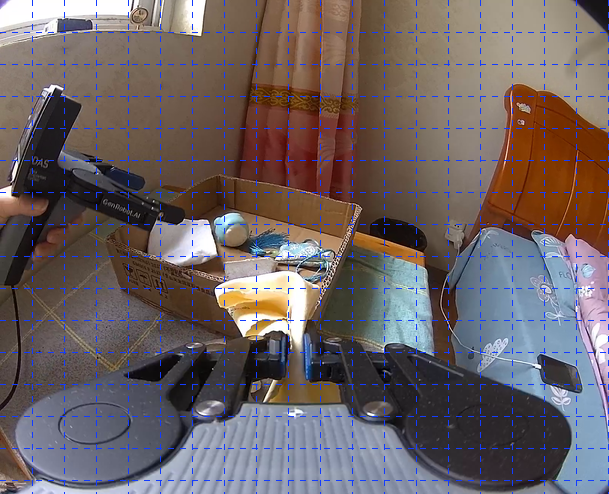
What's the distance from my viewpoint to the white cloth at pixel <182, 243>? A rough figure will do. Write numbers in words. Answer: Thirty-eight centimetres.
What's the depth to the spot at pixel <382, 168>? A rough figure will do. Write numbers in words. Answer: One hundred fifteen centimetres.
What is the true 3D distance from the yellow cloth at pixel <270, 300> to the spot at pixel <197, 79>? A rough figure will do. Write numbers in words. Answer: Sixty-seven centimetres.
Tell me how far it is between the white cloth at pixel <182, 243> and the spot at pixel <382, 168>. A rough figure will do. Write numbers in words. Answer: One hundred two centimetres.
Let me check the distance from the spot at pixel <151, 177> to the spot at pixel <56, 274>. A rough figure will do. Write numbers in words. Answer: Thirty-one centimetres.
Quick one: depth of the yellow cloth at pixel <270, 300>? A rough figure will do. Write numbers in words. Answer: Fourteen centimetres.
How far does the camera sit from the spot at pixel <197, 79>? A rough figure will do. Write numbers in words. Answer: Fifty-six centimetres.
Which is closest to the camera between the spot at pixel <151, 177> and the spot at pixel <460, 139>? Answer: The spot at pixel <151, 177>.
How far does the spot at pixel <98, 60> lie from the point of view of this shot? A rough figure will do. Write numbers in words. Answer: Thirty centimetres.
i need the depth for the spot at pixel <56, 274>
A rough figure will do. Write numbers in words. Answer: Thirty-two centimetres.
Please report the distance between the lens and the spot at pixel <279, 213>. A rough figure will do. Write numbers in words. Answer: Forty-seven centimetres.
